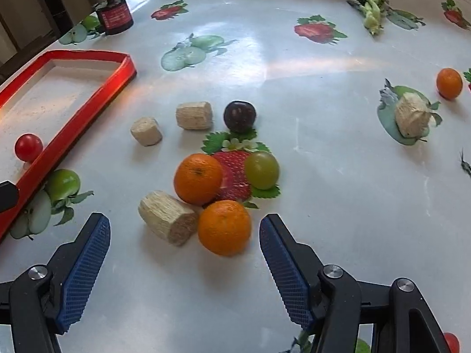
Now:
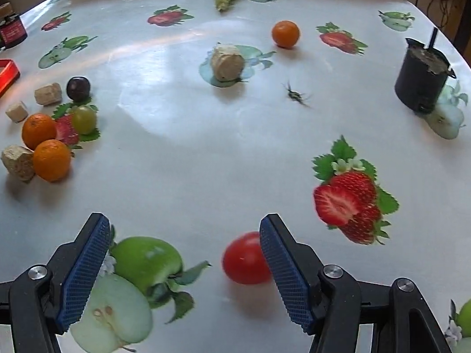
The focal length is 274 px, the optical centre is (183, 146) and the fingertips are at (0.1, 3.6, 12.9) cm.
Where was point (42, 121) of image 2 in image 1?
[210, 170]
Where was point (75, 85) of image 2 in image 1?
[238, 113]
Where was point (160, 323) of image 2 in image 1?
out of view
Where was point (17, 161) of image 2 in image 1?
[173, 224]
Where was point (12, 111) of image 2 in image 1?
[142, 132]
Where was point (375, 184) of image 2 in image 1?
out of view
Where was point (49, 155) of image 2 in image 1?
[232, 228]
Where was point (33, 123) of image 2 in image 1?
[197, 171]
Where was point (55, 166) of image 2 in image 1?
[238, 243]
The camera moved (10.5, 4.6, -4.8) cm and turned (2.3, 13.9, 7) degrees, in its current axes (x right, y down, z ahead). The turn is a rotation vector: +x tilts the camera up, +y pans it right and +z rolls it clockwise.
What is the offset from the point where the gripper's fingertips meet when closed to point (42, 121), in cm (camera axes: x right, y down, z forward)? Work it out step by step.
Same point in image 1: (210, 170)
Lens distortion: too large to triangulate
Depth ≈ 22.6 cm
Right of the camera ≈ -12.9 cm
Down from the camera ≈ -2.3 cm
From the fingertips = (right, down, depth) − fingertips = (-12.9, -2.3, 22.6) − (0.1, 3.6, 12.9) = (-13.0, -5.9, 9.7) cm
Would the fingertips close on that exact spot? no
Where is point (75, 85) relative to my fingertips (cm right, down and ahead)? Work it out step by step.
Same point in image 1: (238, 113)
Lens distortion: too large to triangulate
Depth ≈ 27.4 cm
Right of the camera ≈ -11.6 cm
Down from the camera ≈ -6.6 cm
From the fingertips = (right, down, depth) − fingertips = (-11.6, -6.6, 27.4) − (0.1, 3.6, 12.9) = (-11.7, -10.2, 14.5) cm
Would the fingertips close on that exact spot? no
